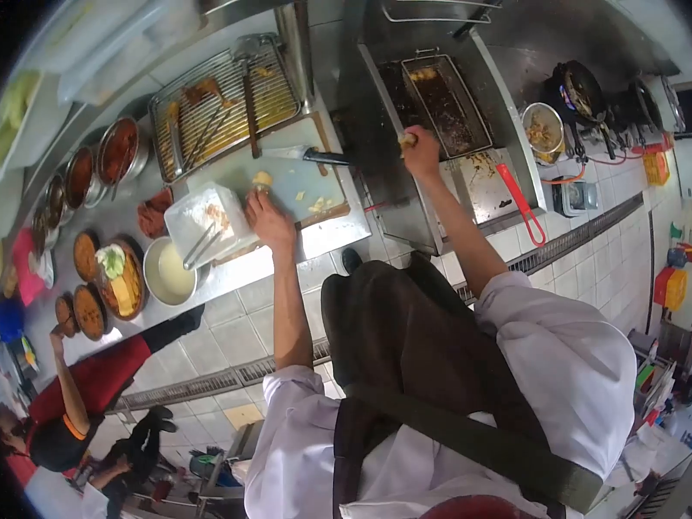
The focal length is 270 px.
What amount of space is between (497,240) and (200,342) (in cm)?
209.1

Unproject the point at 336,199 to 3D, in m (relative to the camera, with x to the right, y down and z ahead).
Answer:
(-0.023, -0.140, 0.609)

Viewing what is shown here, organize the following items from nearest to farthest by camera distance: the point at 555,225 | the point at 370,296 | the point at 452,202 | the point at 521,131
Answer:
the point at 452,202 → the point at 370,296 → the point at 521,131 → the point at 555,225

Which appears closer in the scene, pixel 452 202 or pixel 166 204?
pixel 452 202

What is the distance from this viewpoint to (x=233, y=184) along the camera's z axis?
23.14 inches

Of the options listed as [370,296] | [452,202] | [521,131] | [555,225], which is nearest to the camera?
[452,202]

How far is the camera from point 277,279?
0.528m

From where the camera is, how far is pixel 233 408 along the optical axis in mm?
1652

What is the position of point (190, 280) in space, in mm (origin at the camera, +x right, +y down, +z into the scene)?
(-421, 53, 631)

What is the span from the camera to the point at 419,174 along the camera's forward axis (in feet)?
1.584

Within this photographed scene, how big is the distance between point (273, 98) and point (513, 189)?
638 mm

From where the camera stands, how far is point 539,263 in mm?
1598

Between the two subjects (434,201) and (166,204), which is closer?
(434,201)

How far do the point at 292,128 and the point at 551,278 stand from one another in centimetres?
202.7

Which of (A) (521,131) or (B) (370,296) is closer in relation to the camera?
(B) (370,296)

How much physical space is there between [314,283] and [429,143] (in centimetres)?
113.6

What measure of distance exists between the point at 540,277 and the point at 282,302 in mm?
1889

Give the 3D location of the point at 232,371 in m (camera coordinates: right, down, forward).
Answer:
(-0.810, 0.769, 1.629)

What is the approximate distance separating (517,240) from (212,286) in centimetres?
180.2

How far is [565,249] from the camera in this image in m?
1.598

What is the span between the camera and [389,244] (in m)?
1.501

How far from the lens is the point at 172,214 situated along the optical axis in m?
0.462

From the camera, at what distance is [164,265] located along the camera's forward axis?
1.958 feet
